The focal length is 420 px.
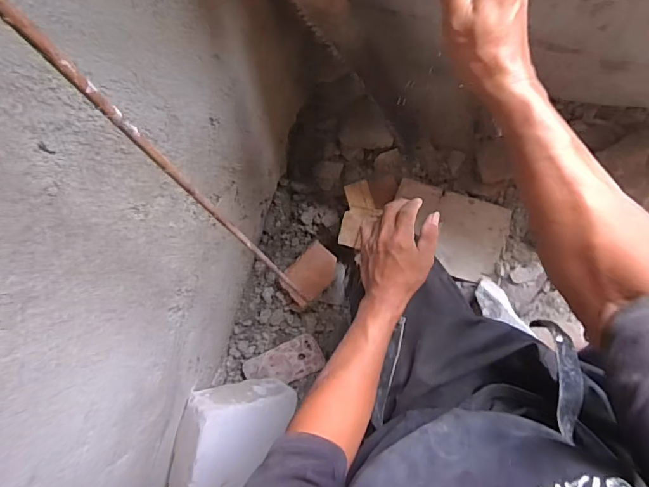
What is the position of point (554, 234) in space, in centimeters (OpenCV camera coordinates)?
(18.3, -0.7, 33.7)

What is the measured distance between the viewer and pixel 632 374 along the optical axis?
10.42 inches

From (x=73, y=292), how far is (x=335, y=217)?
538 millimetres

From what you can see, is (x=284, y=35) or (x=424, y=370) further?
(x=284, y=35)

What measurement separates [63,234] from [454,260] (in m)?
0.641

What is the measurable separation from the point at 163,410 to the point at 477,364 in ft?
1.534

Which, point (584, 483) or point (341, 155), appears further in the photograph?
point (341, 155)

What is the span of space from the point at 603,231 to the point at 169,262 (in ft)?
1.485

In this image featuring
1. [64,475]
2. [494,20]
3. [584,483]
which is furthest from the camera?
[64,475]

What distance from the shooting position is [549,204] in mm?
335

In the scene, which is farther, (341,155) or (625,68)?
(341,155)

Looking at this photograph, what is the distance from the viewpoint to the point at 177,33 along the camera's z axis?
40.0 centimetres

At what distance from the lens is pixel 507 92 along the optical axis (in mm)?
338

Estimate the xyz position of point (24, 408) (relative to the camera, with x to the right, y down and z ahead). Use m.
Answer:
(-0.259, 0.142, 0.366)

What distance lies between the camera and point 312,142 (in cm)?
87.2

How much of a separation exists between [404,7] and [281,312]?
22.56 inches

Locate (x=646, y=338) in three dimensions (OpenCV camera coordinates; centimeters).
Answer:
(20.5, 6.0, 26.9)

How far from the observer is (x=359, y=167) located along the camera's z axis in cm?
83.9

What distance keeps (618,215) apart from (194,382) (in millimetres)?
662

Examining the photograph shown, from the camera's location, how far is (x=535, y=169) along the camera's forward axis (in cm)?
33.8

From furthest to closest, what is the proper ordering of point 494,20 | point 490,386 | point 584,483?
point 490,386, point 494,20, point 584,483

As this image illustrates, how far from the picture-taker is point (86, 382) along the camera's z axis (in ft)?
1.437

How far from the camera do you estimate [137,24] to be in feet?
1.142
